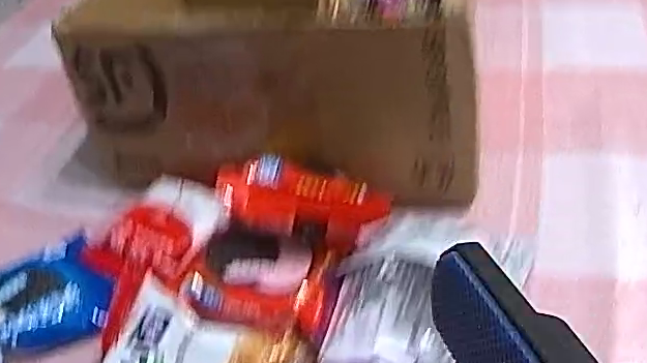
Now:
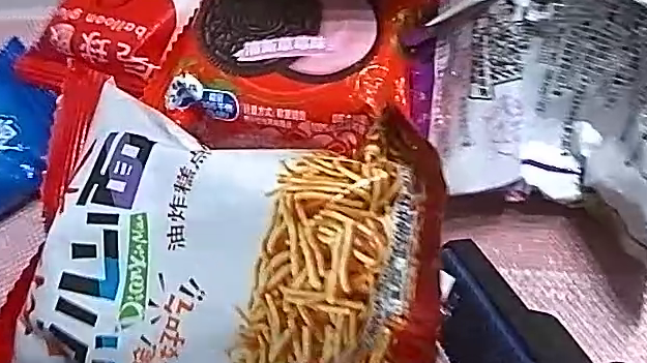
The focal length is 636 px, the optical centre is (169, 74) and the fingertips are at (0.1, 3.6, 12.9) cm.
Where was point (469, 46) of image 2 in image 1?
[357, 282]
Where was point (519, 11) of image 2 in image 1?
[386, 265]
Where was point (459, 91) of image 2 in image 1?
[347, 307]
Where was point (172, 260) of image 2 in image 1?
out of view
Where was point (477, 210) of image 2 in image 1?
out of view
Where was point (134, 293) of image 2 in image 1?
out of view
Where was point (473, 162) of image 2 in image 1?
[344, 348]
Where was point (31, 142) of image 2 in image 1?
[91, 304]
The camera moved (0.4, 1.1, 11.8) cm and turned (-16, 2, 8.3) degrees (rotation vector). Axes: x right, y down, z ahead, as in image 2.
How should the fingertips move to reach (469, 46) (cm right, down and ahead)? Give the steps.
Same point in image 1: (357, 282)
Lens distortion: large, but it mostly cancels out here
Corrected for the turn = (357, 282) rotated by (16, -2, -8.3) degrees = (339, 71)
Shift in x = 339 - 469 = -130 px
Pixels from centre = 339 - 169 = 170 px
Depth = (focal length * move right - pixels from centre * move ahead) / shift = (636 * 0.4 - 170 * 11.8) / (-130) = (254.4 - 2006) / (-130) = -1751.6 / (-130) = 13.5 cm
Right of the camera ~ 6.9 cm
Down from the camera ~ -0.7 cm
Offset = (right, down, depth) - fingertips = (6.9, -0.7, 13.5) - (0.1, 3.6, 12.9) = (6.8, -4.3, 0.6) cm
Between the fingers? no
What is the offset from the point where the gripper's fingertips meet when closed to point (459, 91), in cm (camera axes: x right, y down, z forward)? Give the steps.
Same point in image 1: (347, 307)
Lens distortion: large, but it mostly cancels out here
Corrected for the turn = (347, 307) rotated by (16, -2, -8.3) degrees = (332, 95)
Shift in x = 332 - 459 = -127 px
Pixels from centre = 332 - 169 = 163 px
Depth = (focal length * move right - pixels from centre * move ahead) / shift = (636 * 0.4 - 163 * 11.8) / (-127) = (254.4 - 1923.4) / (-127) = -1669 / (-127) = 13.1 cm
Right of the camera ~ 6.4 cm
Down from the camera ~ 0.4 cm
Offset = (right, down, depth) - fingertips = (6.4, 0.4, 13.1) - (0.1, 3.6, 12.9) = (6.3, -3.2, 0.2) cm
Between the fingers? no
